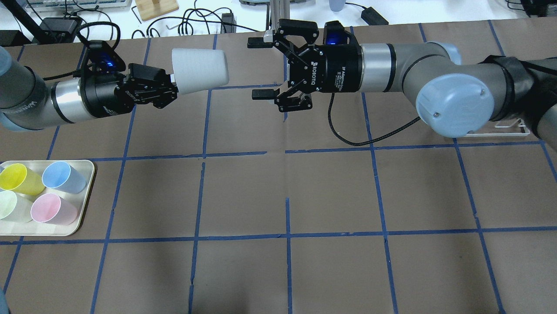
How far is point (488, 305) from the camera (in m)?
0.699
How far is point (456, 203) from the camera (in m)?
0.799
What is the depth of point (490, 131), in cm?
86.9
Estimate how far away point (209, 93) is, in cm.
98.6
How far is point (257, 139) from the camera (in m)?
0.906
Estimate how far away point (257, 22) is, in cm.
121.4
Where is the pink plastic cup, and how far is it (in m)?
(48, 207), 0.813 m
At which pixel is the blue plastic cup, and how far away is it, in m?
(59, 175), 0.849 m
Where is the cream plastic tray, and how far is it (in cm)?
(86, 168), 89.6 cm
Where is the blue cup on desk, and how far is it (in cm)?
(336, 5), 118.7 cm
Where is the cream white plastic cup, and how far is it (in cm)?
(16, 206), 78.5 cm
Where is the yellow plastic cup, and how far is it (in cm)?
(15, 177), 84.1 cm
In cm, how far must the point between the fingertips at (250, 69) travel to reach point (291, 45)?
7.6
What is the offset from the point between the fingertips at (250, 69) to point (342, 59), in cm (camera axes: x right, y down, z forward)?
14.0, -0.4, -3.8
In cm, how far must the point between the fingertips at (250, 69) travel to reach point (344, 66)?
14.8
